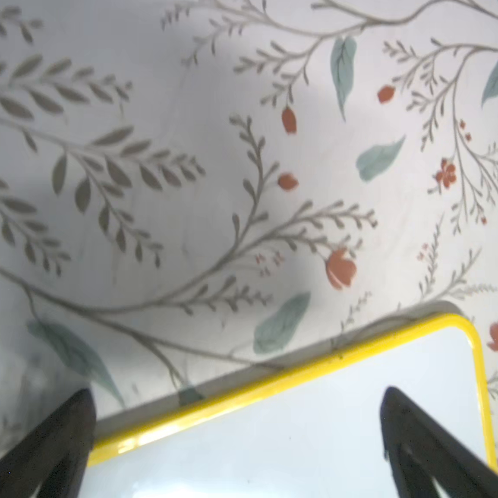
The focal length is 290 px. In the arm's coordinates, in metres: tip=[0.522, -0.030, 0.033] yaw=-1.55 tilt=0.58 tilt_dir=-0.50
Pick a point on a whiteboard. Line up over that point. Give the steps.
Whiteboard: pixel (297, 445)
Spot straight below the gripper: (222, 381)
Error right in the picture ≈ 0.032 m
Error up in the picture ≈ -0.029 m
Picture right, in the arm's axes = (cos(yaw), sin(yaw)) = (cos(-1.55), sin(-1.55)) = (0.021, -1.000)
Picture up, in the arm's axes = (-sin(yaw), cos(yaw)) = (1.000, 0.021)
Move = error right · picture right + error up · picture up = 0.032 · (0.021, -1.000) + (-0.029) · (1.000, 0.021) = (-0.028, -0.033) m
New position = tip + move = (0.522, -0.030) + (-0.028, -0.033) = (0.494, -0.063) m
Length of the move = √((-0.028)² + (-0.033)²) = 0.043 m
Lined up before moving (within 0.02 m)? 0.043 ≥ 0.02, so no
